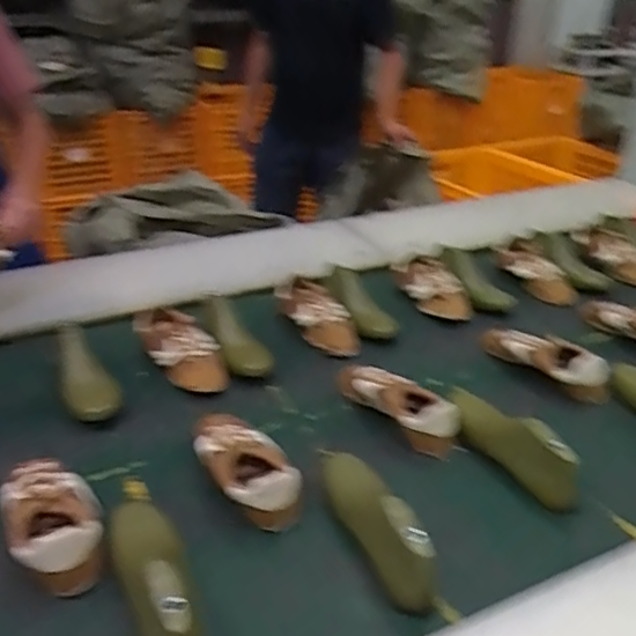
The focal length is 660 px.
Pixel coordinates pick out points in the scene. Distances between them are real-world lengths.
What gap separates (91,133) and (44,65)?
0.999ft

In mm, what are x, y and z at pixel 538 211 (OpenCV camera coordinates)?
(633, -307, 1899)

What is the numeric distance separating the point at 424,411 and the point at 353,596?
29.1 centimetres

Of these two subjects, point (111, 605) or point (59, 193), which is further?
point (59, 193)

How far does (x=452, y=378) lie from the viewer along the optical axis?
1109mm

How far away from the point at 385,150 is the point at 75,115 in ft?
3.867

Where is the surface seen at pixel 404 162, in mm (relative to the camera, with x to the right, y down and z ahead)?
(301, -543, 2309)

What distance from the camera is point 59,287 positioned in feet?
4.157

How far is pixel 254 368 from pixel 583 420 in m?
0.531

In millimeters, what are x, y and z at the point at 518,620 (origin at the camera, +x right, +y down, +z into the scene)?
(192, 289, 633)

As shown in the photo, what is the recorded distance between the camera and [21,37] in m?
2.528

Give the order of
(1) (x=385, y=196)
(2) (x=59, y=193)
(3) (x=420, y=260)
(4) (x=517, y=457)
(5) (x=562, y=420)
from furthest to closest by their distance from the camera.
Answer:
(2) (x=59, y=193), (1) (x=385, y=196), (3) (x=420, y=260), (5) (x=562, y=420), (4) (x=517, y=457)

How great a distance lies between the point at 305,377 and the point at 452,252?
443 millimetres

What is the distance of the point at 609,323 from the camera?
4.076ft

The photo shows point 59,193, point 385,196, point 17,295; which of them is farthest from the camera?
point 59,193

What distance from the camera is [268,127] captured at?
2577 mm

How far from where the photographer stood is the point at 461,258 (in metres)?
1.378

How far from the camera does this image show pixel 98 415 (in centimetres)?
97.2

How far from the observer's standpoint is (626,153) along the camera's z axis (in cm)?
199.2

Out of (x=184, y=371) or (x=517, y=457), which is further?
(x=184, y=371)

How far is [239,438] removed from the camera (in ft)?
2.848

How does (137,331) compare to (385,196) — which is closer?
(137,331)

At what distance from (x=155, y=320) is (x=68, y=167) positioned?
1.849 meters
